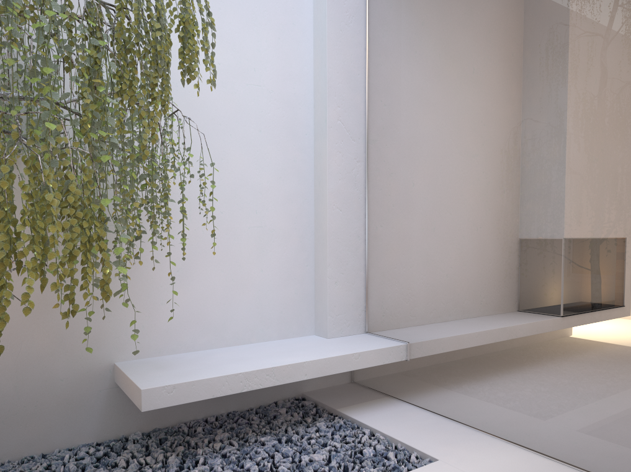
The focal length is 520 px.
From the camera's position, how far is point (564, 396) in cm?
213

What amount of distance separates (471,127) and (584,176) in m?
0.80

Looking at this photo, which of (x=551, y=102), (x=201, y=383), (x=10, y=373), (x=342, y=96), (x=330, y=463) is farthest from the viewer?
(x=342, y=96)

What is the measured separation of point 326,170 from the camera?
3548 mm

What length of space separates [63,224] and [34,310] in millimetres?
1591

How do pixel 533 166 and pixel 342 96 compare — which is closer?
pixel 533 166

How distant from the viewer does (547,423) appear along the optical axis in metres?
2.21

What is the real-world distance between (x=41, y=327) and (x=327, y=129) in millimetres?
1868

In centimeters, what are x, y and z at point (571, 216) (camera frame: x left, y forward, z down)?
(-110, 212, -10)

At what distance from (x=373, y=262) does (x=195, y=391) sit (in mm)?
1412

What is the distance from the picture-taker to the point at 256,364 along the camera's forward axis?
2.91 metres

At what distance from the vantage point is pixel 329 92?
355 cm

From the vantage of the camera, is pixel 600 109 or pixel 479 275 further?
pixel 479 275

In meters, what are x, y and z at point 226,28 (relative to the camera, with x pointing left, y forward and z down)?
(0.52, 3.47, -1.23)

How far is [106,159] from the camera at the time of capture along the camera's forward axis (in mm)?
1878

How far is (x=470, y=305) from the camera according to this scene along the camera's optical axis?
2706 mm

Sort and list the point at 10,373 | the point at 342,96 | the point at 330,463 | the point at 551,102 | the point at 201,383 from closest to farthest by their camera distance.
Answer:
1. the point at 551,102
2. the point at 330,463
3. the point at 201,383
4. the point at 10,373
5. the point at 342,96

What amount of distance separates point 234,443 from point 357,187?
1.74 meters

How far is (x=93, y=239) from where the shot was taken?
1870 mm

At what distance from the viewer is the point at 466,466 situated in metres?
2.23

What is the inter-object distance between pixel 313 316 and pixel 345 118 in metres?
1.35

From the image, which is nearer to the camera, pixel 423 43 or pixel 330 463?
pixel 330 463

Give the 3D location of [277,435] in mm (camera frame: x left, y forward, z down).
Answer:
(191, 2975, 1102)
